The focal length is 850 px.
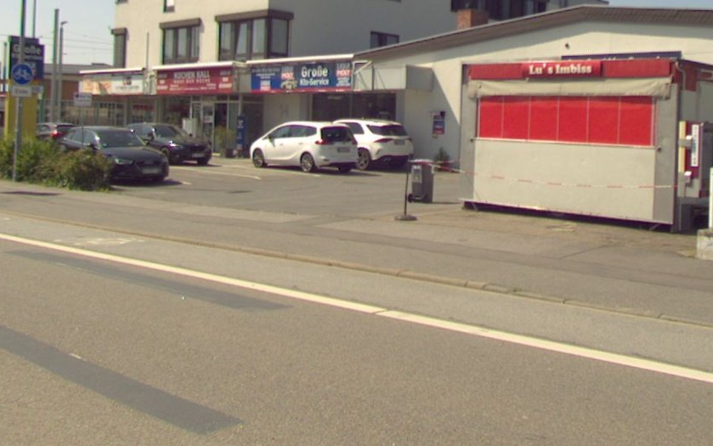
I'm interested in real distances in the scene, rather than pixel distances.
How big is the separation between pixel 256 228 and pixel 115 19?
36.1 m

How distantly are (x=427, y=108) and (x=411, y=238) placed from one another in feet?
59.9

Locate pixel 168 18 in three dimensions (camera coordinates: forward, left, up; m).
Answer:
(42.89, 9.66, 10.23)

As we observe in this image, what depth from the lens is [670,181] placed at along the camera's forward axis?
44.4 ft

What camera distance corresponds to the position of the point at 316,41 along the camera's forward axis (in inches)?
1549

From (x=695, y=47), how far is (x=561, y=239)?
44.7 feet

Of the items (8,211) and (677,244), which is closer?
(677,244)

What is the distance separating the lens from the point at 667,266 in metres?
10.7

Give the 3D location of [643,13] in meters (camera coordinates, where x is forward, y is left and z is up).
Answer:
(24.41, -8.52, 6.01)

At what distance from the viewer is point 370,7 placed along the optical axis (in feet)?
136

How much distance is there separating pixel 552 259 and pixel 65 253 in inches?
255

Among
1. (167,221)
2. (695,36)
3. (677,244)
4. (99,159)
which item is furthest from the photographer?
(695,36)

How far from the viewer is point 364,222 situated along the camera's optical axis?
1516 centimetres

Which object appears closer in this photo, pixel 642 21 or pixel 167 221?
pixel 167 221

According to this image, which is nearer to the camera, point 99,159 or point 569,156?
point 569,156

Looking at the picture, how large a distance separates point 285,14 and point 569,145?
25.4 m

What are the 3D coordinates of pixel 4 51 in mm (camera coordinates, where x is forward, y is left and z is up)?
(26749, 11166, 5293)

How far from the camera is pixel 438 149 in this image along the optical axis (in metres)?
30.5

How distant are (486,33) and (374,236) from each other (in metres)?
16.9

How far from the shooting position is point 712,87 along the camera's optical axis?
1429cm

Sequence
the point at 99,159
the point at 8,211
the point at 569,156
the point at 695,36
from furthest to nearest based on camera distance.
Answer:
1. the point at 695,36
2. the point at 99,159
3. the point at 8,211
4. the point at 569,156

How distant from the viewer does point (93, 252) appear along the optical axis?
459 inches

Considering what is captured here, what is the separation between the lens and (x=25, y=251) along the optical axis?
11.7m
